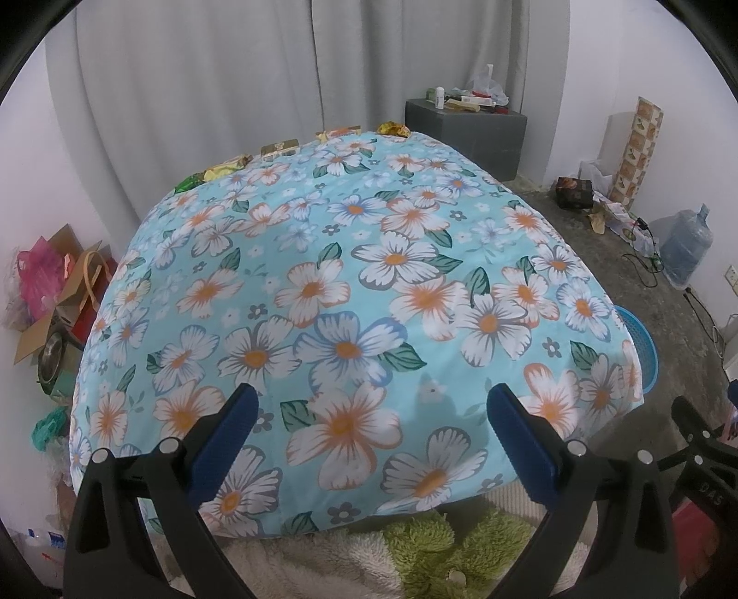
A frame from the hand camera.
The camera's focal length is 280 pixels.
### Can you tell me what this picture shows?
A gripper is held in front of a large surface covered with a light blue floral cloth, with grey curtains behind it and assorted household items around the room.

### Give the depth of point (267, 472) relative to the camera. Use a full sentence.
Seen from the camera, point (267, 472) lies at a depth of 14.2 cm.

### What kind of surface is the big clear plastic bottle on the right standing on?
It is standing on a bare grey floor that looks like concrete.

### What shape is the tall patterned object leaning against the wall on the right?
Long and roughly cylindrical

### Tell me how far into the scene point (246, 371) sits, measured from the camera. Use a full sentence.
The camera is separated from point (246, 371) by 19.1 cm.

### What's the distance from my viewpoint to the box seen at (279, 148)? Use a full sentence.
The camera sees the box seen at (279, 148) at a depth of 46.3 cm.

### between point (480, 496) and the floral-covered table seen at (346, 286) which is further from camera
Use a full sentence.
Between point (480, 496) and the floral-covered table seen at (346, 286), the object deeper in the scene is the floral-covered table seen at (346, 286).

